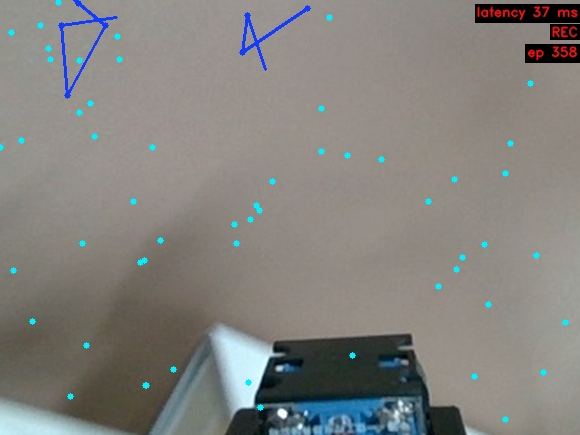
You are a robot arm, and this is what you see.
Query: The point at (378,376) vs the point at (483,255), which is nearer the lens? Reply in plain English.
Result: From the camera's viewpoint, the closer of the point at (378,376) and the point at (483,255) is the point at (378,376).
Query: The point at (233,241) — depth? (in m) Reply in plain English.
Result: Looking through the camera, the point at (233,241) is about 0.480 m away.
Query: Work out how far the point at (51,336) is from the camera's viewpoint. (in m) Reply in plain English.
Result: The point at (51,336) sits 0.472 m from the camera.
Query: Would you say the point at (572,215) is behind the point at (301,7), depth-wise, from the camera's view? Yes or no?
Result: Yes.
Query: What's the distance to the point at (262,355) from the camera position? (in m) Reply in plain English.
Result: The depth of the point at (262,355) is 0.476 m.
